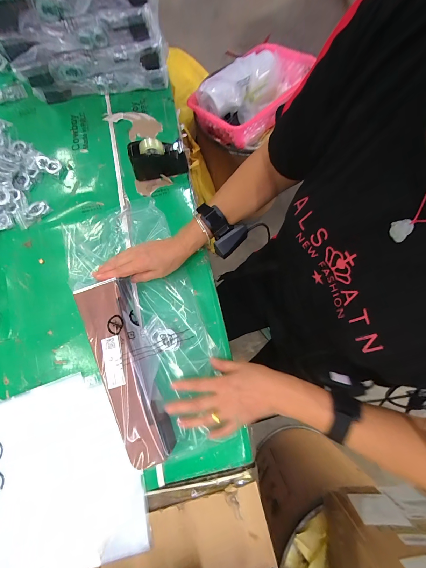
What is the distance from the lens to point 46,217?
1.630 feet

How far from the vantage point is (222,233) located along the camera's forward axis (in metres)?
0.442

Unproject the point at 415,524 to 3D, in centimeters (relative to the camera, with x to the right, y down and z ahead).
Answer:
(33.5, 39.8, 39.7)

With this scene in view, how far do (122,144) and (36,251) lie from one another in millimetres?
299

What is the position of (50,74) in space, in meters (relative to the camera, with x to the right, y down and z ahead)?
(-0.341, -0.438, 0.502)

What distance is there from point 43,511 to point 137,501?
0.148 meters

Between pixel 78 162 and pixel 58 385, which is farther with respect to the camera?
pixel 78 162

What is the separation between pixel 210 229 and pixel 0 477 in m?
0.537

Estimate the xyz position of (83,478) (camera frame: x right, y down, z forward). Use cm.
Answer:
(-21.3, 32.0, 39.4)

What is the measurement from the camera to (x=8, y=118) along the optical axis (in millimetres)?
584

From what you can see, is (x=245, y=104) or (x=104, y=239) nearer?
(x=104, y=239)

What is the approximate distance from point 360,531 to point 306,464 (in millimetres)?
263

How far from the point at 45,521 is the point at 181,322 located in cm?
36.7

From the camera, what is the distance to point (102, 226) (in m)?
0.490

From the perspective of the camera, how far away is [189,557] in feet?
1.184

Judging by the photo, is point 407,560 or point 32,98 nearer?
point 407,560

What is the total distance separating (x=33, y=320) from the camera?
454 mm

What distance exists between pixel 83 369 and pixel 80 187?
0.378m

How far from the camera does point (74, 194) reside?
1.695 feet

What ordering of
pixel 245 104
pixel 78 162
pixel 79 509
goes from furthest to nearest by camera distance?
pixel 245 104, pixel 78 162, pixel 79 509

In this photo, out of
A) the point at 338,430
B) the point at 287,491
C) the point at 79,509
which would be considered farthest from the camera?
the point at 287,491

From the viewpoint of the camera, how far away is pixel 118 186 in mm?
526

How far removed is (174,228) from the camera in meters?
0.494
